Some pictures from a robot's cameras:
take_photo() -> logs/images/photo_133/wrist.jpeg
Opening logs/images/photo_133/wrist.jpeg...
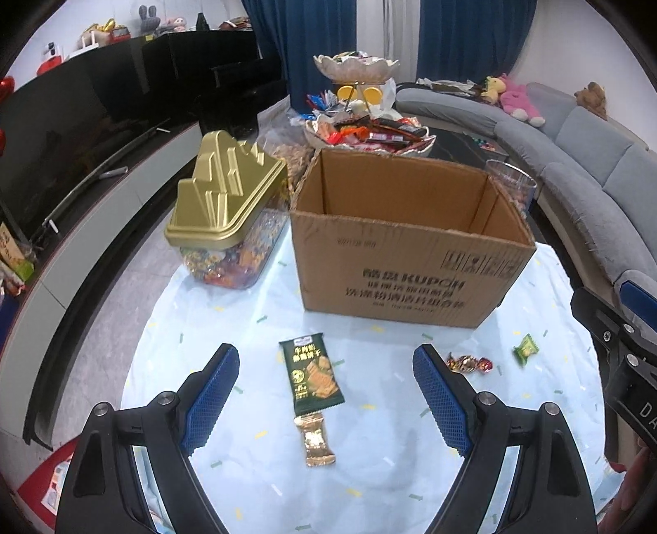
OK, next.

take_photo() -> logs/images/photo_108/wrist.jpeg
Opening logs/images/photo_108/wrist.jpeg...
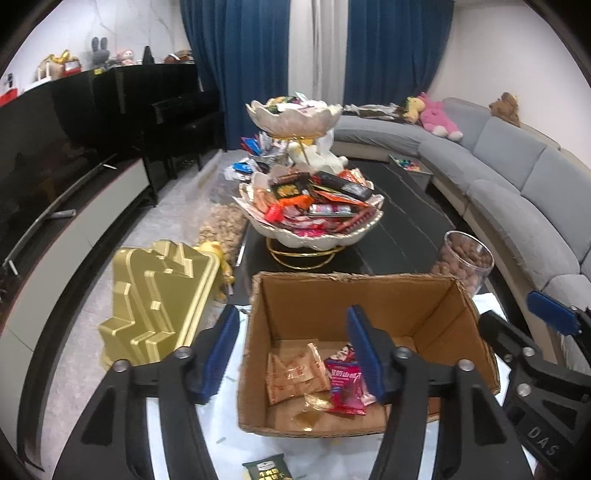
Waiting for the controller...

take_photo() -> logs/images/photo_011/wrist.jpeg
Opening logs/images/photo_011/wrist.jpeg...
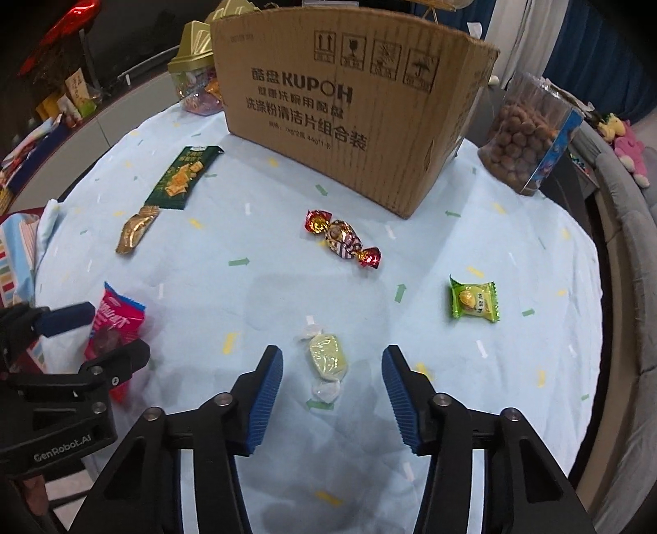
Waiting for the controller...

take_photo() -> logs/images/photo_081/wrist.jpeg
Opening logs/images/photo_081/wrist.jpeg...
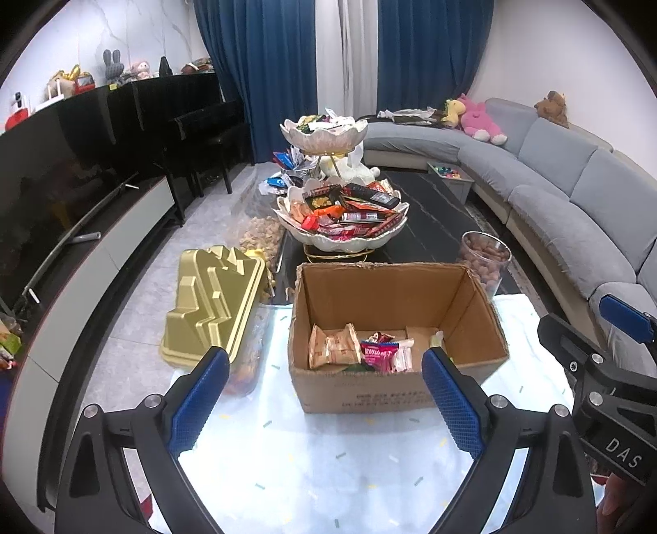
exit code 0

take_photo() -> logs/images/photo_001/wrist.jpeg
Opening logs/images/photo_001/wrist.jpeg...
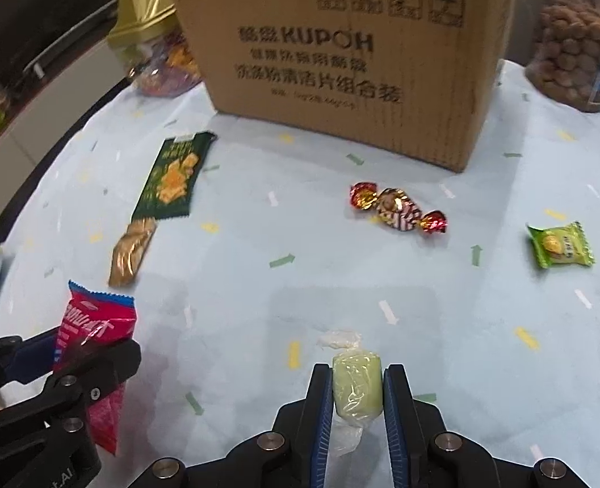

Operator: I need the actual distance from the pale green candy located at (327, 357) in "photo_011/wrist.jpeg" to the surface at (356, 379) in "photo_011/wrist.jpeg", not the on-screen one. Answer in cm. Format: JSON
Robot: {"answer_cm": 2.3}
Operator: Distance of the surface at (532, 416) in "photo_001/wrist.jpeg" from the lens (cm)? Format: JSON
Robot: {"answer_cm": 12.6}
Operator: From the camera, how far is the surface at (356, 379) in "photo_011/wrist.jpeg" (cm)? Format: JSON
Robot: {"answer_cm": 14.0}
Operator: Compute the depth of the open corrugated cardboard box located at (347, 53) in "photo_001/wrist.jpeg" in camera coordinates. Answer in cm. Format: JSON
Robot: {"answer_cm": 18.8}
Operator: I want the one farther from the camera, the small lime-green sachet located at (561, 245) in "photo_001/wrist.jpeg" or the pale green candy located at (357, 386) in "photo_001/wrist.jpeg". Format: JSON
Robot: {"answer": "small lime-green sachet"}
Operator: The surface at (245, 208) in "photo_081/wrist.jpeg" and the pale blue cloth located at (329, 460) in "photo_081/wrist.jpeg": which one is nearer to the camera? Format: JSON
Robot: {"answer": "pale blue cloth located at (329, 460) in \"photo_081/wrist.jpeg\""}
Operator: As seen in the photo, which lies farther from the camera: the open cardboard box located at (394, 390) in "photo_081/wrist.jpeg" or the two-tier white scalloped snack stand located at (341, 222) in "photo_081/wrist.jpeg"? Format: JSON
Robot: {"answer": "two-tier white scalloped snack stand"}
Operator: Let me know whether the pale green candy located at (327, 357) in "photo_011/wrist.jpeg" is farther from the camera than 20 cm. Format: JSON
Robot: {"answer": false}
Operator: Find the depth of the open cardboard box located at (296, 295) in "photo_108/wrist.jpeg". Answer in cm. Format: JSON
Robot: {"answer_cm": 23.6}
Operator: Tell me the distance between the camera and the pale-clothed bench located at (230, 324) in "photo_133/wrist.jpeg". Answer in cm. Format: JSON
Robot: {"answer_cm": 30.3}
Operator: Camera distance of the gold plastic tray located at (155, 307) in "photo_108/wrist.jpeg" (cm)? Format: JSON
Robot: {"answer_cm": 19.8}
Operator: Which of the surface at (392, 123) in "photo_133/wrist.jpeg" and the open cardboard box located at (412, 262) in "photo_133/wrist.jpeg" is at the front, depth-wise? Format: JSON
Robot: {"answer": "open cardboard box located at (412, 262) in \"photo_133/wrist.jpeg\""}
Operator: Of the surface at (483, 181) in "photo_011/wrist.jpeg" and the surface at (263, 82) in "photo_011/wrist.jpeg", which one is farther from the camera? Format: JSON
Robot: {"answer": "surface at (483, 181) in \"photo_011/wrist.jpeg\""}
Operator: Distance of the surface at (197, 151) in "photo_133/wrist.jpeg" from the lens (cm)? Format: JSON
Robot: {"answer_cm": 135.2}
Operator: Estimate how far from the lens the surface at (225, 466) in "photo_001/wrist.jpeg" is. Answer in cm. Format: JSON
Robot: {"answer_cm": 6.3}
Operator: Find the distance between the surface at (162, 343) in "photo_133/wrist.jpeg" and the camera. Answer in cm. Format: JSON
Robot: {"answer_cm": 28.0}
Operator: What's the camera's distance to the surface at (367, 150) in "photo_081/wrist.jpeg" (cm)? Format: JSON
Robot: {"answer_cm": 165.9}
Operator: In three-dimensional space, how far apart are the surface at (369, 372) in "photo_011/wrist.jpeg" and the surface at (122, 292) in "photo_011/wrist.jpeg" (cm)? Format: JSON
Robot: {"answer_cm": 19.8}
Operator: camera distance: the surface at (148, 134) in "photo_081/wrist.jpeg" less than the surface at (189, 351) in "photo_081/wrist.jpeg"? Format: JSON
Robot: {"answer": false}
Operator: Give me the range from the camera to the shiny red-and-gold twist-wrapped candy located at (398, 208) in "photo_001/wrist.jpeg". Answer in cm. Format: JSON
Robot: {"answer_cm": 19.1}
